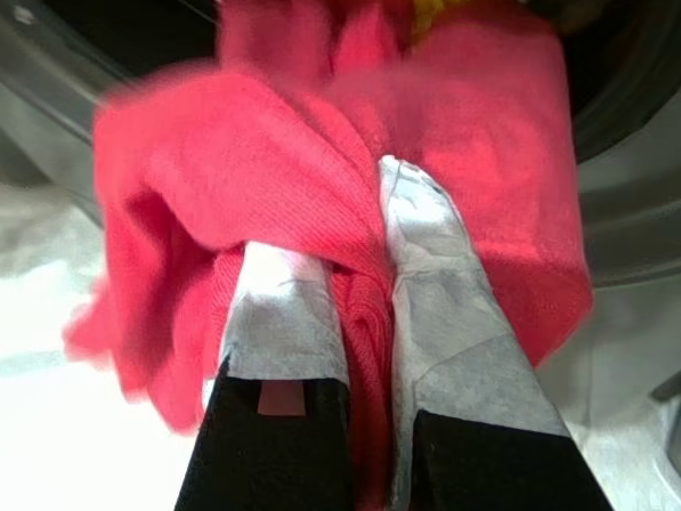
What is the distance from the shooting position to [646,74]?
0.33 metres

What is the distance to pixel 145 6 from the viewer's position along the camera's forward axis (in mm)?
517

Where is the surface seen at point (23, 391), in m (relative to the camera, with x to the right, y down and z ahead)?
(-0.371, 0.158, 0.843)

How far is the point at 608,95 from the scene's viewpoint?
0.35 metres

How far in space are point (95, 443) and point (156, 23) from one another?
1.629 feet

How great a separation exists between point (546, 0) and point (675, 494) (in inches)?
19.12

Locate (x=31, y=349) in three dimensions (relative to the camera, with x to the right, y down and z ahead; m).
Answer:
(-0.370, 0.112, 0.861)

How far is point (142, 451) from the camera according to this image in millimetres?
804

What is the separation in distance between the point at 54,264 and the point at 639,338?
2.240ft

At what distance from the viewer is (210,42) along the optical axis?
542 mm

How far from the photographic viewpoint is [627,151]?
0.37 metres

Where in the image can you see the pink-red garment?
(286, 167)

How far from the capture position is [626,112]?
0.35 meters

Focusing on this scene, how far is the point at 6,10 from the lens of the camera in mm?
502

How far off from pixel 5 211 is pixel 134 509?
420mm

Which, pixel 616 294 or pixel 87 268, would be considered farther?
pixel 87 268
